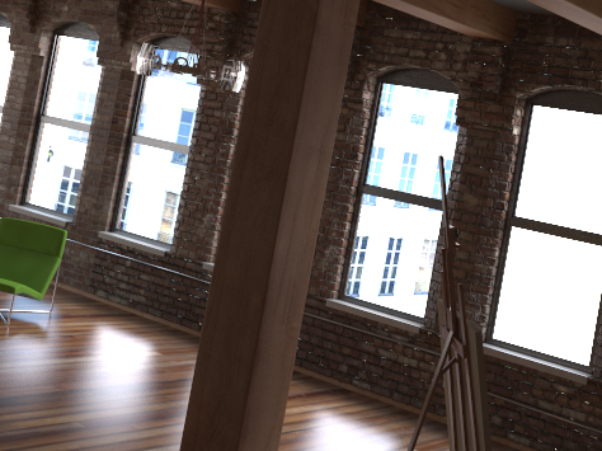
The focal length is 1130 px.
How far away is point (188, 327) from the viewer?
1106 centimetres

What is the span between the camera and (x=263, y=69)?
4.61m

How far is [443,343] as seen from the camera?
4649 millimetres

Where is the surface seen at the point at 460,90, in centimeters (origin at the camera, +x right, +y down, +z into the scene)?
(134, -112, 939)

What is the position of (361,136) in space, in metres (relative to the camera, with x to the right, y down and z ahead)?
(0.54, -0.80, 10.10)

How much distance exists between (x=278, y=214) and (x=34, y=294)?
6160mm

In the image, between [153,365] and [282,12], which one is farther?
[153,365]

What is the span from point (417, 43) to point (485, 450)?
19.9 feet

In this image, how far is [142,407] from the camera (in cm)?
816

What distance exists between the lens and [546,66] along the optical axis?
29.4 ft

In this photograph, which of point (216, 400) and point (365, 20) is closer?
point (216, 400)

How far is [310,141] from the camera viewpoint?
460 cm

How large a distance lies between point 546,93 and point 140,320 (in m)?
4.55

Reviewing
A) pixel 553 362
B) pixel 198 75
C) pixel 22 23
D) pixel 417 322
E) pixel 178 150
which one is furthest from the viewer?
pixel 22 23

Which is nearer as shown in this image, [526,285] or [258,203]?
[258,203]

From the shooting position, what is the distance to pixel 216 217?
36.1 ft

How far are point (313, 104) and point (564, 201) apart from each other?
16.3ft

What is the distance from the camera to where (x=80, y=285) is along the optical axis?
11957 mm

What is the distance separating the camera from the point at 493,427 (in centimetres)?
920

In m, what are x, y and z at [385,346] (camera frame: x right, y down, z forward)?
(0.71, 1.01, 9.79)

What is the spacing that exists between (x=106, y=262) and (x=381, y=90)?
11.7 ft

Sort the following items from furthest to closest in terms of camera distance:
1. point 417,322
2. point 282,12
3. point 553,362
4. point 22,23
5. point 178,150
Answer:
1. point 22,23
2. point 178,150
3. point 417,322
4. point 553,362
5. point 282,12

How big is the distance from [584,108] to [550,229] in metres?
1.00
